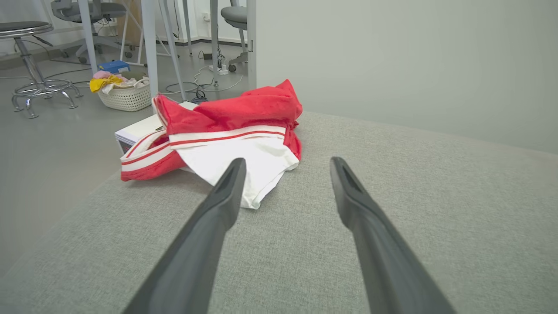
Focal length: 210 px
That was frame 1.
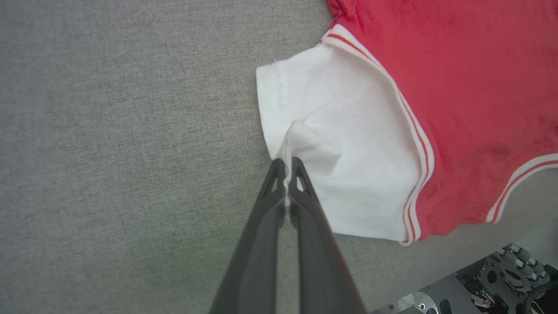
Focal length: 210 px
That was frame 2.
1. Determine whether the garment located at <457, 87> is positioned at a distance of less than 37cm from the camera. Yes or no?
Yes
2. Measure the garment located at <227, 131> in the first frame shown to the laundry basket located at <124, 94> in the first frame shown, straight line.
115.6cm
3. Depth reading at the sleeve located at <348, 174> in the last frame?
13.2cm
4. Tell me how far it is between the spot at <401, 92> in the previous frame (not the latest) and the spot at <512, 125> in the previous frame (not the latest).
33.1cm
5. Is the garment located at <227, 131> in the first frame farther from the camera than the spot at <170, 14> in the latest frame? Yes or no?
Yes
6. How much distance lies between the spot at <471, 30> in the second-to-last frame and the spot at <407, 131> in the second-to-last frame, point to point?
34.6cm
